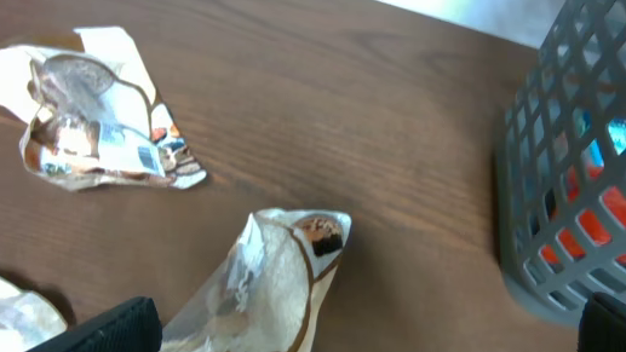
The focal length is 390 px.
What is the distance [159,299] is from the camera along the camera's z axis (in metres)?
0.276

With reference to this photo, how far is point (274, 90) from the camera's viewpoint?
0.412m

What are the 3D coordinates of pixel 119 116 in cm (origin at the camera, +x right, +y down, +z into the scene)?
(-16.2, -5.0, 34.4)

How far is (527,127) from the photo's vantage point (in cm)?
31.6

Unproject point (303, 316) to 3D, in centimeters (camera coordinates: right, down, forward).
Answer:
(-0.6, 9.6, 26.8)

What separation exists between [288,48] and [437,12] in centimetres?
23.8

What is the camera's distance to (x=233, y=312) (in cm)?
23.0

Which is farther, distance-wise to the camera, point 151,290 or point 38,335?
point 151,290

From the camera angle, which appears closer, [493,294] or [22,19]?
[493,294]

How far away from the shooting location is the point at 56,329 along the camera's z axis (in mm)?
244

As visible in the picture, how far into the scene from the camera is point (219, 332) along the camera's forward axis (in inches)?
8.86

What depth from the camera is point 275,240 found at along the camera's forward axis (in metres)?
0.262

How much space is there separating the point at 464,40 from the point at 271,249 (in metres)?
0.423

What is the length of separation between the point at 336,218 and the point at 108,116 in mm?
197

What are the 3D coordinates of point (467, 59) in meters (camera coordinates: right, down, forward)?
(0.202, -0.151, 0.497)

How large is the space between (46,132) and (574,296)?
37.1 centimetres

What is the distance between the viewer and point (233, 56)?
0.432 meters

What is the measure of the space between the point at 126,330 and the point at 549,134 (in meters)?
0.286

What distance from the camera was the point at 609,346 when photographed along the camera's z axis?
0.251 feet

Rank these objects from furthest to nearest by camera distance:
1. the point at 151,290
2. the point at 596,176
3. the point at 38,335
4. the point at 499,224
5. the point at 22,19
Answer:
1. the point at 22,19
2. the point at 499,224
3. the point at 151,290
4. the point at 38,335
5. the point at 596,176

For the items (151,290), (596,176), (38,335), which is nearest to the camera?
(596,176)

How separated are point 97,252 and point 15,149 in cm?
11.9

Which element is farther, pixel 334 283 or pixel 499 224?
pixel 499 224
